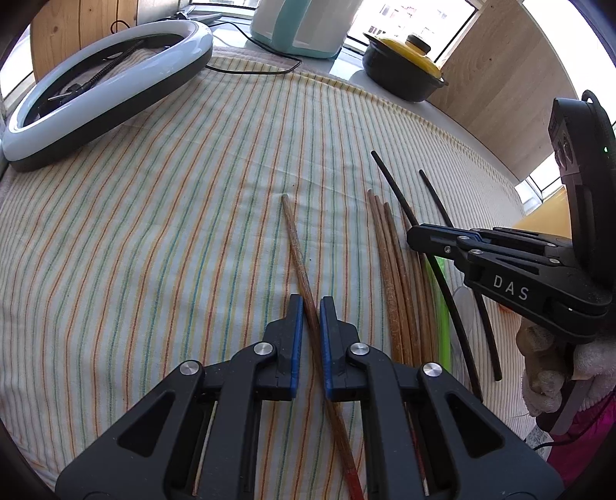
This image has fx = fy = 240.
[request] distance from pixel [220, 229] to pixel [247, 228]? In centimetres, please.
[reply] 1.6cm
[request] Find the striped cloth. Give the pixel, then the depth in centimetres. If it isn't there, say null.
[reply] [161, 215], 11.8cm
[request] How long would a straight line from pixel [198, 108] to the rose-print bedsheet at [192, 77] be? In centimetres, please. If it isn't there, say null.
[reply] null
